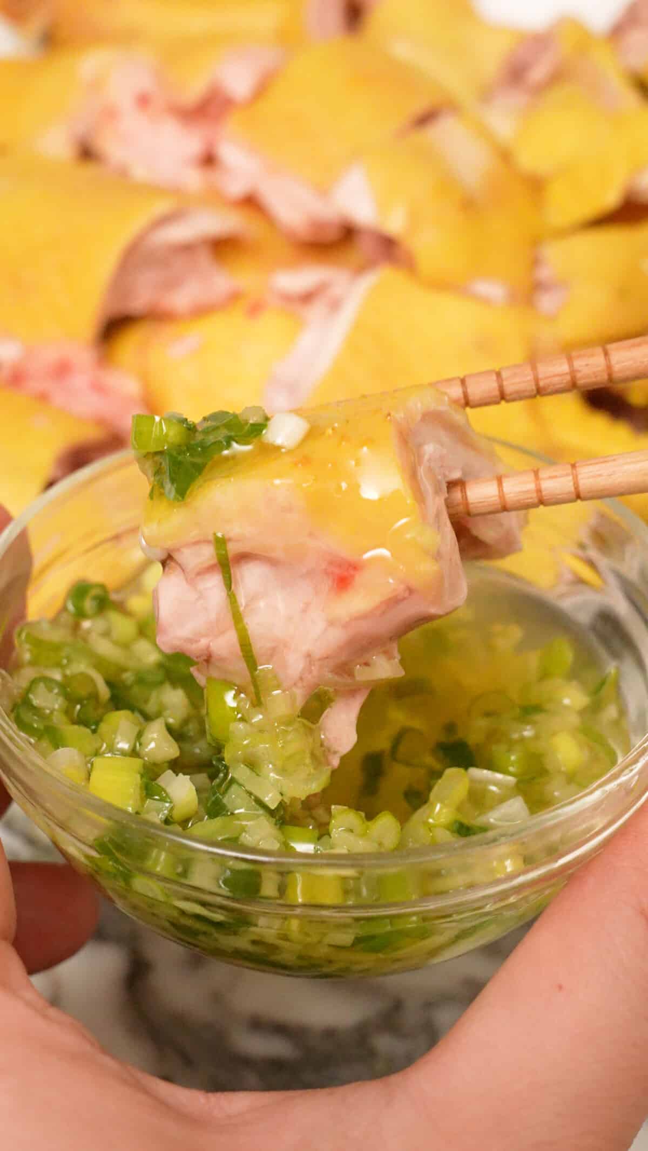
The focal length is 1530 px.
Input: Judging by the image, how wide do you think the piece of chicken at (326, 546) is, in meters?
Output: Around 0.039 meters, I'd say.
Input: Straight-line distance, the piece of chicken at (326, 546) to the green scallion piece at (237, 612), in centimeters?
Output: Close to 1.9 centimeters.
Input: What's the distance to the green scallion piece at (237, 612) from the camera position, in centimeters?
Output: 22.8 centimeters or so.
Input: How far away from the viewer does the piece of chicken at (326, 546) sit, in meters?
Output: The camera is 0.218 meters from the piece of chicken at (326, 546).
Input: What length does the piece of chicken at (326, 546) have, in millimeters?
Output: Maybe 55 millimeters.
